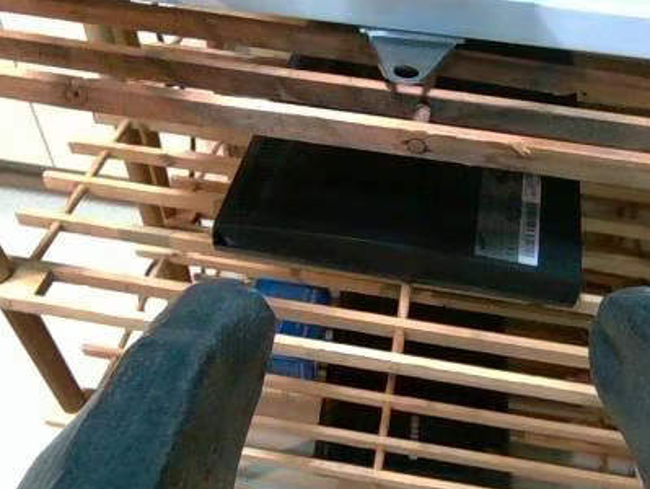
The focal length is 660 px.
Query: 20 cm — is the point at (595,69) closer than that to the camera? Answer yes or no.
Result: No
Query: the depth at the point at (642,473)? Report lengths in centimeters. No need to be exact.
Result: 9 cm
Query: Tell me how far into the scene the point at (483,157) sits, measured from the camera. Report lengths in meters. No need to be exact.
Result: 0.32 m
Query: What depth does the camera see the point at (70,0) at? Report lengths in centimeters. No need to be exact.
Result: 37 cm
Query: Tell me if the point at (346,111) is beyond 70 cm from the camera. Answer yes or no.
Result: No
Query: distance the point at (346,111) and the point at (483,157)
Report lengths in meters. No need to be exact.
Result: 0.07 m
